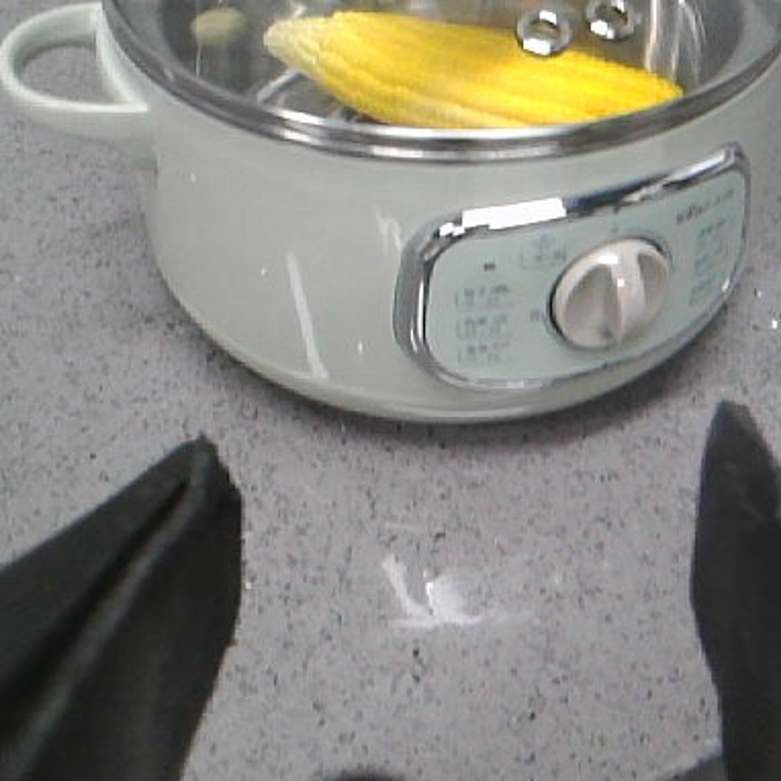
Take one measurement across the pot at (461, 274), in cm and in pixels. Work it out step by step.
True size ≈ 21.9 cm
Edge pixels: (72, 133), (767, 133)
Size in the image = 767 - 72 = 695 px
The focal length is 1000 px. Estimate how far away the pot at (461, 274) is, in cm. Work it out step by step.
Distance from the camera = focal length * true size / size in the image = 1000 * 21.9 / 695 = 31.5 cm
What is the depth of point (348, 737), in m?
0.290
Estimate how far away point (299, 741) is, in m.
0.289
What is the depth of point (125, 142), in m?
0.314
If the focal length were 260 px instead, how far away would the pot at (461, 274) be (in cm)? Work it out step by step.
Distance from the camera = focal length * true size / size in the image = 260 * 21.9 / 695 = 8.2 cm
